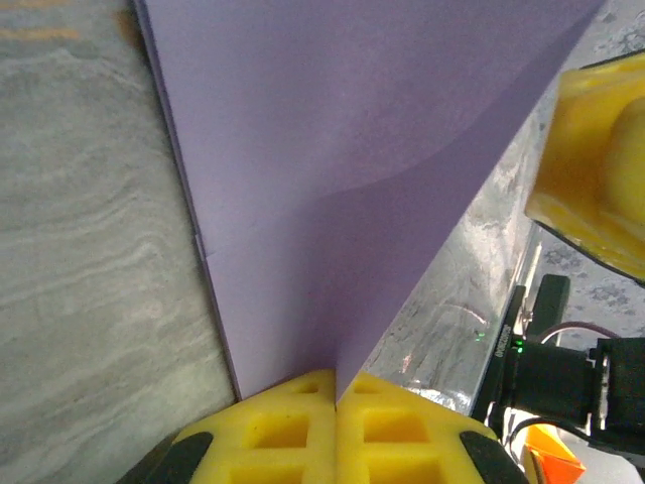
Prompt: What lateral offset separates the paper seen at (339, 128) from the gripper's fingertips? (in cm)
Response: 0.1 centimetres right

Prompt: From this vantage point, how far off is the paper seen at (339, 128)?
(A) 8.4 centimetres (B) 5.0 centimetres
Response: (A) 8.4 centimetres

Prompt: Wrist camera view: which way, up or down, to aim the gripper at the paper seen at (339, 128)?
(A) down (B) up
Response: (B) up

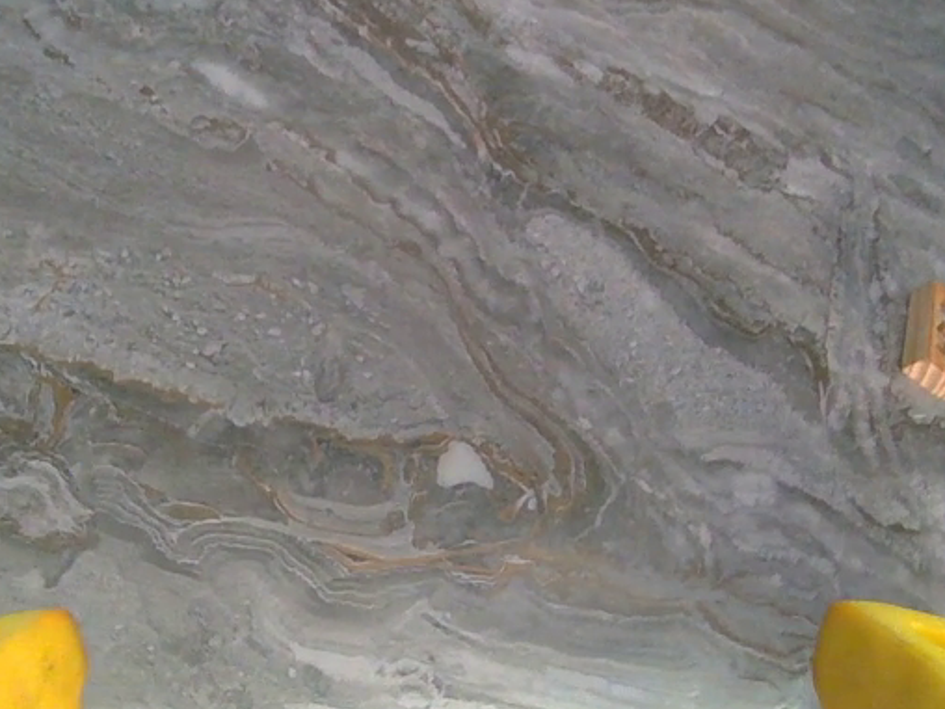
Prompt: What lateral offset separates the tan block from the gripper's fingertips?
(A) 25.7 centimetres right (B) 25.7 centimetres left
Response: (A) 25.7 centimetres right

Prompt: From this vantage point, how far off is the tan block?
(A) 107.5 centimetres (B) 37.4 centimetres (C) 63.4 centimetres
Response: (B) 37.4 centimetres

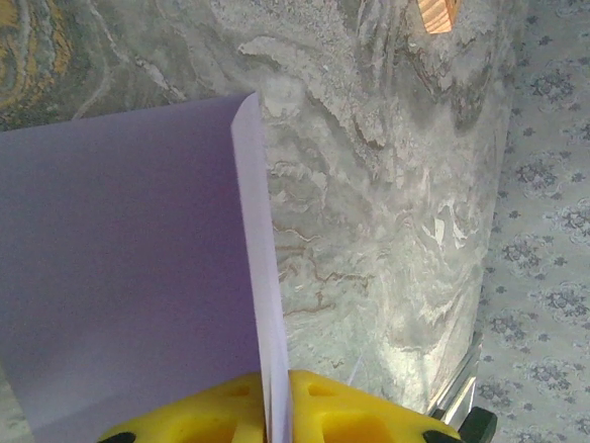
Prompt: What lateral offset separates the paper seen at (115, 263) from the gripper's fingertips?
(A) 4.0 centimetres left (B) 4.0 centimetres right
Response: (A) 4.0 centimetres left

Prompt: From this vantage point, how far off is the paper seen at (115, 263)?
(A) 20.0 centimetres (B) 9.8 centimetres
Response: (B) 9.8 centimetres

